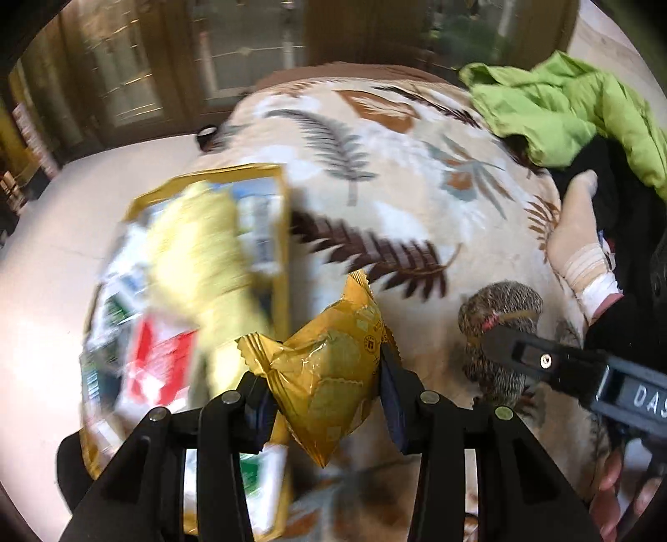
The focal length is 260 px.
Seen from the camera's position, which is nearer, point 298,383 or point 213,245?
point 298,383

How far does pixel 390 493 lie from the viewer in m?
0.143

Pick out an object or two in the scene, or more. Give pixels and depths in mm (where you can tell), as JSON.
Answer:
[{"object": "pale sock", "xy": [580, 246]}, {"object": "pale floor", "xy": [50, 267]}, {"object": "lime green garment", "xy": [563, 100]}, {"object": "leaf-print blanket", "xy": [375, 167], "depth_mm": 279}, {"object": "yellow foil snack packet", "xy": [329, 371], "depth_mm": 88}, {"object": "yellow-rimmed box", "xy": [284, 217], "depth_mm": 191}]

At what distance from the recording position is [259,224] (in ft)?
0.563

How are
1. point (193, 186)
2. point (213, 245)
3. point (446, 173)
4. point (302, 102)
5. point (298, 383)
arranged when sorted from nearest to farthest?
1. point (298, 383)
2. point (213, 245)
3. point (193, 186)
4. point (446, 173)
5. point (302, 102)

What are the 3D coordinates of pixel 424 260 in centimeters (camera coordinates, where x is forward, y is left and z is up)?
(22.9, -8.7, 2.0)

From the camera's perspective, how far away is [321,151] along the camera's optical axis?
288mm

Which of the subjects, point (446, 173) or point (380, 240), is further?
point (446, 173)

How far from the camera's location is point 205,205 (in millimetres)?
148

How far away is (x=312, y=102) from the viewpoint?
34.5 cm

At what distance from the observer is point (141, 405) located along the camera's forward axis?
11.3 cm

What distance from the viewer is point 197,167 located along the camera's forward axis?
0.290 metres

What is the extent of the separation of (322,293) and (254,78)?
1100 mm

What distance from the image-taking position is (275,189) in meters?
0.216

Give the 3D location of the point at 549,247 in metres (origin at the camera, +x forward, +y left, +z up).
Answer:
(0.262, -0.309, 0.049)

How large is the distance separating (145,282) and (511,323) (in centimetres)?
24.7

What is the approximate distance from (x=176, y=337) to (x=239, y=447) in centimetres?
10.1

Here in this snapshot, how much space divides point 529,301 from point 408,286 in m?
0.107
